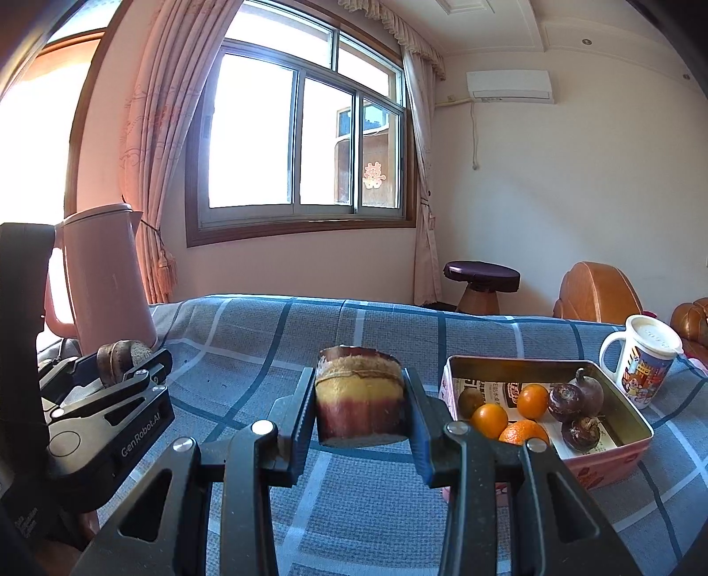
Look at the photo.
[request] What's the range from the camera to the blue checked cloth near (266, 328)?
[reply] It's 35.3 cm away.
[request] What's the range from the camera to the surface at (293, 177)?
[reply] It's 133.6 cm away.
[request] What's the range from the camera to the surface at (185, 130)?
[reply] It's 70.1 cm away.
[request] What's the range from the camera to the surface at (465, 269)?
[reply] It's 183.9 cm away.
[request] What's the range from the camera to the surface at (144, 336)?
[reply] It's 30.6 cm away.
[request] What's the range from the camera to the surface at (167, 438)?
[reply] It's 18.5 cm away.
